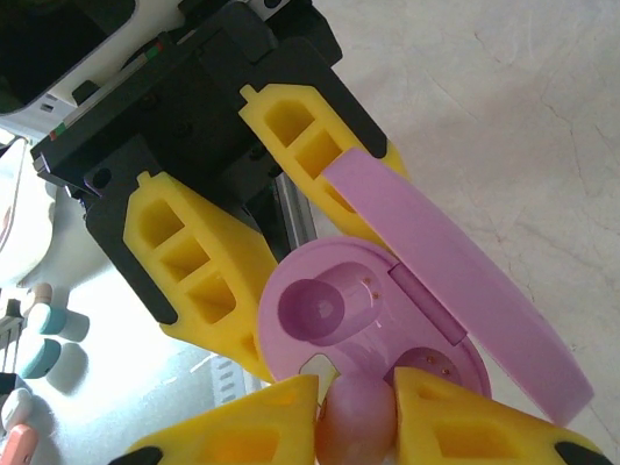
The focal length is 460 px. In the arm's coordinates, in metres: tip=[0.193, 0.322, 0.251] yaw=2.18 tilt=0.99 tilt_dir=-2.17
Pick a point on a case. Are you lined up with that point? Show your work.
Case: at (332, 310)
Where the gripper would land if lowered straight down: (355, 397)
Gap right in the picture ≈ -0.009 m
Gap up in the picture ≈ 0.020 m
Picture right, in the arm's axes = (cos(yaw), sin(yaw)) = (cos(2.18), sin(2.18)) = (-0.572, 0.820)
Picture up, in the arm's axes = (-sin(yaw), cos(yaw)) = (-0.820, -0.572)
Move = gap right * picture right + gap up * picture up = -0.009 * (-0.572, 0.820) + 0.020 * (-0.820, -0.572) = (-0.011, -0.019) m
Goal = tip + move = (0.193, 0.322) + (-0.011, -0.019) = (0.182, 0.303) m
Length of the move = sqrt((-0.011)^2 + (-0.019)^2) = 0.022 m
Lined up (within 0.02 m)? 0.022 >= 0.02, so no
